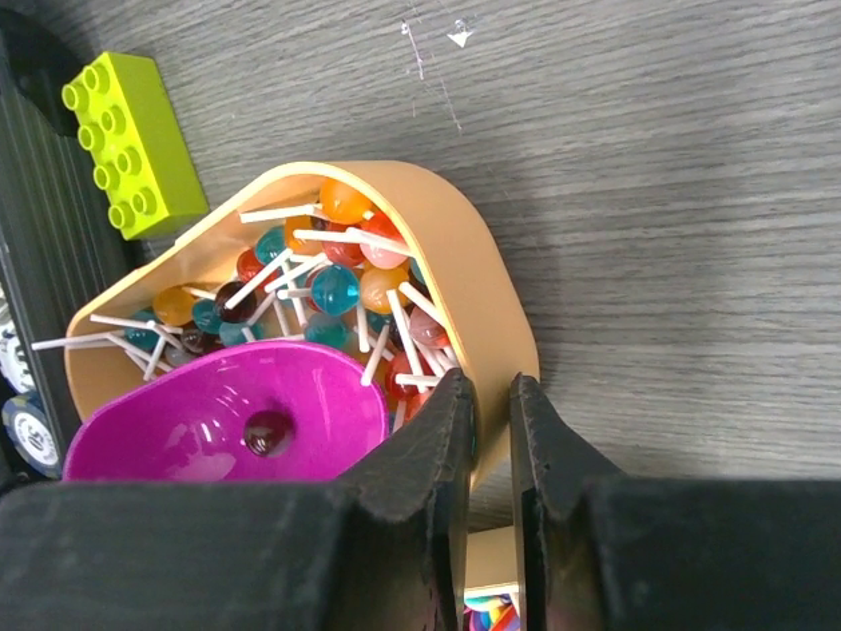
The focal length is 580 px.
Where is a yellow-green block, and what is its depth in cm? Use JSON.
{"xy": [129, 135], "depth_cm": 21.6}
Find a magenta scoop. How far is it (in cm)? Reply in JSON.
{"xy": [262, 413], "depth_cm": 19.5}
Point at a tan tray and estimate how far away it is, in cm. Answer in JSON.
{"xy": [440, 223], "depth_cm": 14.3}
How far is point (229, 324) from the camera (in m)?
0.204
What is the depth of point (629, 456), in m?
0.177
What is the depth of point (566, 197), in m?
0.166
